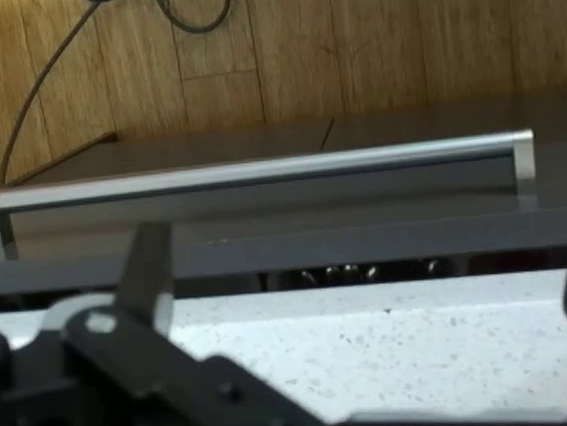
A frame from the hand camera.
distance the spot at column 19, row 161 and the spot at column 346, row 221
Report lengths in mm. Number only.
1068

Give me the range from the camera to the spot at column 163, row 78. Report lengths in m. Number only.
1.260

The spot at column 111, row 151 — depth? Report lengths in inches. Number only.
45.6

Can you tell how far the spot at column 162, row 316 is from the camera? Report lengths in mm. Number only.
136

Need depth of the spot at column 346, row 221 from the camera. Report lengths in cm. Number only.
41.3

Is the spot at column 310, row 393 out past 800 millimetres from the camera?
no

